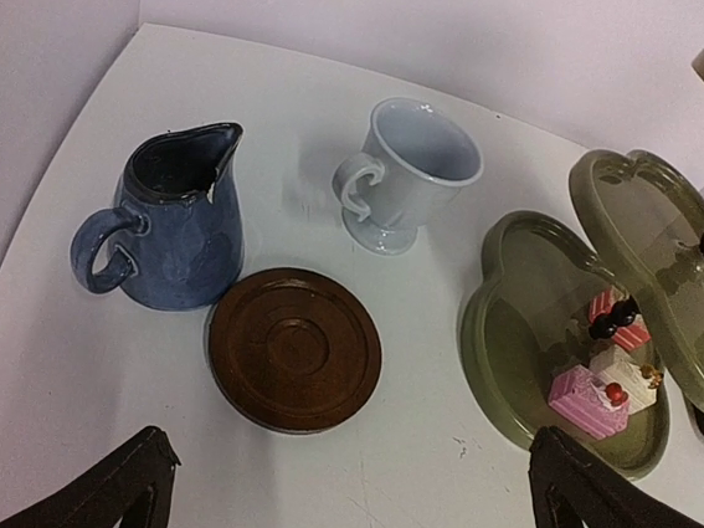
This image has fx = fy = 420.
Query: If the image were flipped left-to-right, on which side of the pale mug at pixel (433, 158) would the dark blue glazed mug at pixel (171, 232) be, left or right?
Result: Right.
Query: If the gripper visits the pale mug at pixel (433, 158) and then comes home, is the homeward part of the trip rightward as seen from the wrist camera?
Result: No.
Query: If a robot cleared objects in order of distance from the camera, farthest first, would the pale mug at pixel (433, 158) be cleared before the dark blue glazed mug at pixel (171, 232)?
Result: Yes.
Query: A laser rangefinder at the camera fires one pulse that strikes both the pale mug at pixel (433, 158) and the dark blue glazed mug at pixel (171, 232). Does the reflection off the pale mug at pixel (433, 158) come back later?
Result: Yes.
